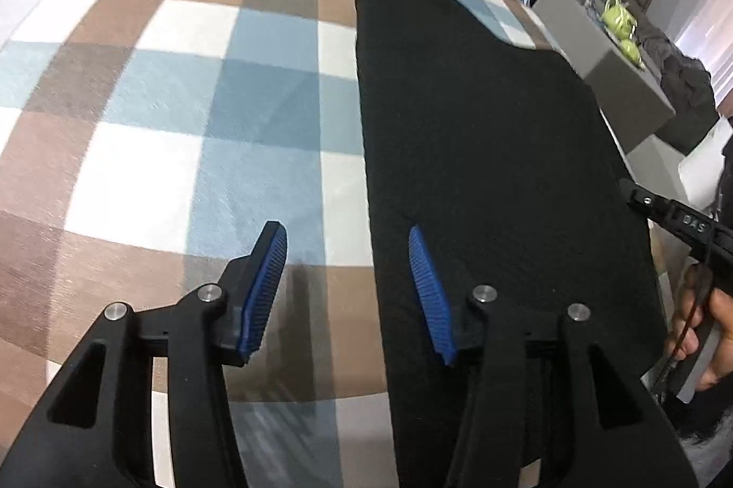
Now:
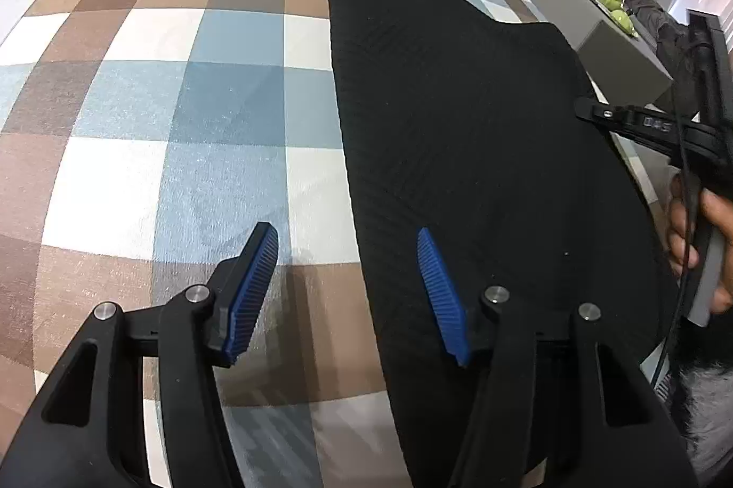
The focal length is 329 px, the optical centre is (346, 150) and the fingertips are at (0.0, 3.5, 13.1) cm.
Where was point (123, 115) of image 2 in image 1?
[157, 106]
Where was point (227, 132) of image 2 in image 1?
[263, 132]
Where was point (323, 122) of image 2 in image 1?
[355, 131]
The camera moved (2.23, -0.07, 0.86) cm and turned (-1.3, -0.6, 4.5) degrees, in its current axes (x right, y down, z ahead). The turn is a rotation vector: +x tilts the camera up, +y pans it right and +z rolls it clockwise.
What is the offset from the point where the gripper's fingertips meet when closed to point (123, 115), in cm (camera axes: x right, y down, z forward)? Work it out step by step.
Same point in image 1: (157, 106)
Lens distortion: too large to triangulate
Estimated depth ≈ 17.5 cm
Right of the camera ≈ -14.2 cm
Down from the camera ≈ -2.2 cm
From the fingertips = (right, down, depth) - fingertips = (-14.2, -2.2, 17.5) - (0.0, 3.5, 13.1) = (-14.2, -5.7, 4.4) cm
Between the fingers? no
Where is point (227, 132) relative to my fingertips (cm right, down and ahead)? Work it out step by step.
Same point in image 1: (263, 132)
Lens distortion: too large to triangulate
Estimated depth ≈ 19.1 cm
Right of the camera ≈ -7.2 cm
Down from the camera ≈ -1.1 cm
From the fingertips = (right, down, depth) - fingertips = (-7.2, -1.1, 19.1) - (0.0, 3.5, 13.1) = (-7.2, -4.6, 6.0) cm
Between the fingers? no
